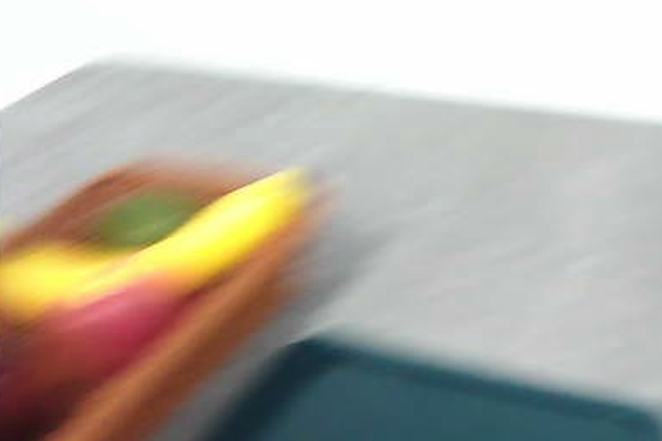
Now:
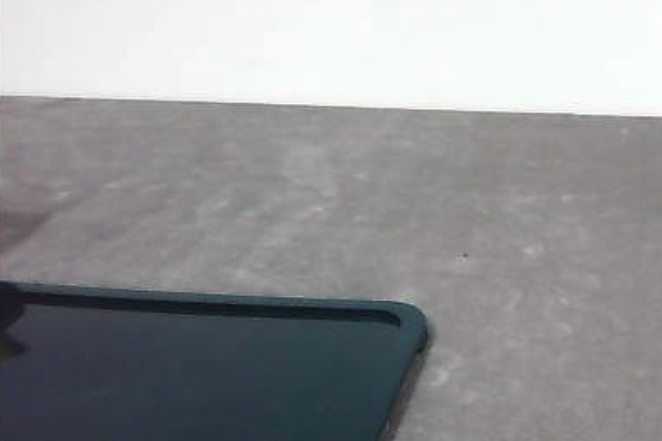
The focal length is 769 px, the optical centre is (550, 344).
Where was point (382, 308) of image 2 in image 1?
[632, 406]
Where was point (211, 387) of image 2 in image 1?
out of view
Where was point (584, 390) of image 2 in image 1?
out of view
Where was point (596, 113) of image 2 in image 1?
out of view
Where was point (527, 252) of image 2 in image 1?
out of view
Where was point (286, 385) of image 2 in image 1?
out of view
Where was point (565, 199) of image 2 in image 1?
out of view
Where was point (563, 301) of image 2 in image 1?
out of view
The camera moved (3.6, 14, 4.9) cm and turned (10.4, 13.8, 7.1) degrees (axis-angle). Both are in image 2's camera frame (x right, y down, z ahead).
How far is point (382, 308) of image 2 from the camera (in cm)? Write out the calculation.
Match in image 1: (632, 406)
Lens distortion: small
Without the rotation = (632, 406) rotated by (-10.4, -13.8, -7.1) degrees = (462, 551)
Disparity in y = 551 - 308 = 243 px
Pixels from centre = 551 - 344 = 207 px
Depth = (focal length · move down - pixels from centre · move ahead) / disparity = (769 · 14 - 207 · 4.9) / 243 = (10766 - 1014.3) / 243 = 9751.7 / 243 = 40.1 cm
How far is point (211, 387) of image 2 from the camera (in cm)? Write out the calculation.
Match in image 1: out of view, so can't triangulate
Depth by eye ≈ 34.8 cm
